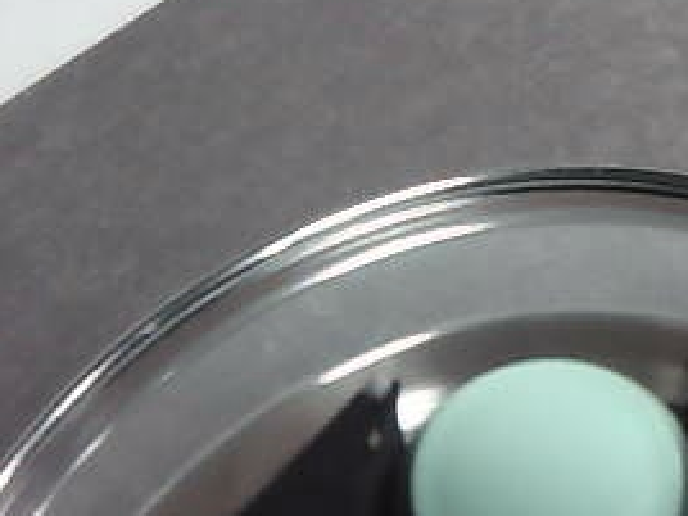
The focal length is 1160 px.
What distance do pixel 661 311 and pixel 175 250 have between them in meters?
0.294

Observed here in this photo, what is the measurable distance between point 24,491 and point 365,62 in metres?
0.364

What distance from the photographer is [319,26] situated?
542 millimetres

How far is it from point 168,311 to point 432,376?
1.64 inches

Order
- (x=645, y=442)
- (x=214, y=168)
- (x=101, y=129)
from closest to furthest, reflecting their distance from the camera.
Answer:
(x=645, y=442) → (x=214, y=168) → (x=101, y=129)

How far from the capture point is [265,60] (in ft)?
1.745

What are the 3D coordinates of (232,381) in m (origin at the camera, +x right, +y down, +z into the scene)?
(-0.016, 0.018, 0.185)

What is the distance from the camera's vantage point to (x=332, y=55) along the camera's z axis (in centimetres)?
52.5

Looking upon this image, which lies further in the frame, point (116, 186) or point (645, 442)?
point (116, 186)

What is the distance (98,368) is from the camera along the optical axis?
0.184 metres

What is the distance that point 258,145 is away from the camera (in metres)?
0.491

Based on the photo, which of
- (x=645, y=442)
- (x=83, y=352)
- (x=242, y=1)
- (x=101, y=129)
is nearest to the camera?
(x=645, y=442)

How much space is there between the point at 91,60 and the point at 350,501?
487 millimetres

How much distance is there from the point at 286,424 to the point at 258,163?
0.307 metres

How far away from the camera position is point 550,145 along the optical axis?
1.494 feet

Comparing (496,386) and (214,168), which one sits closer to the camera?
(496,386)

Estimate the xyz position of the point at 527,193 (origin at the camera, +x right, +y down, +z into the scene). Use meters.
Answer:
(0.031, -0.011, 0.195)

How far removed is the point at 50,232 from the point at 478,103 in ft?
0.572

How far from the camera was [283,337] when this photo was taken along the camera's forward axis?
18.8 cm

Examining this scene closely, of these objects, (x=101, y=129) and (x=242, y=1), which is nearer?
(x=101, y=129)

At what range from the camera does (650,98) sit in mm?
462

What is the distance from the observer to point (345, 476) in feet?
0.333

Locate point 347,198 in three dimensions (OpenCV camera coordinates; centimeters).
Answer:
(0.1, -2.3, 45.8)
